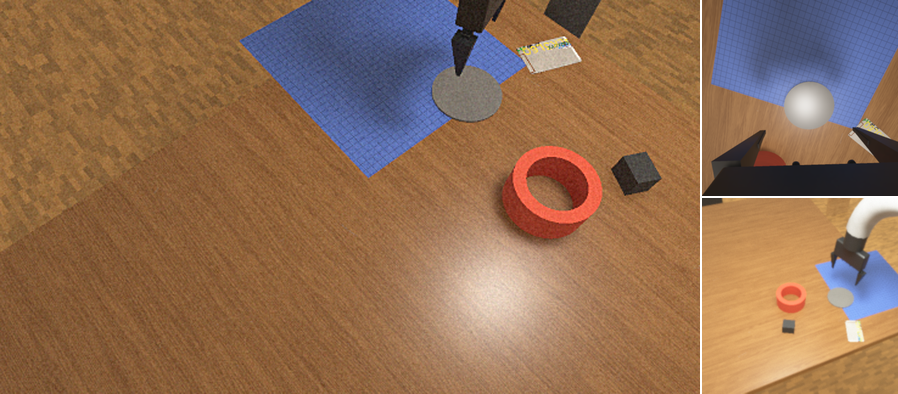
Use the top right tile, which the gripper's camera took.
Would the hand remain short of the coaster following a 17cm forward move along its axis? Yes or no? No
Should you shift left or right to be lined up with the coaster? Right
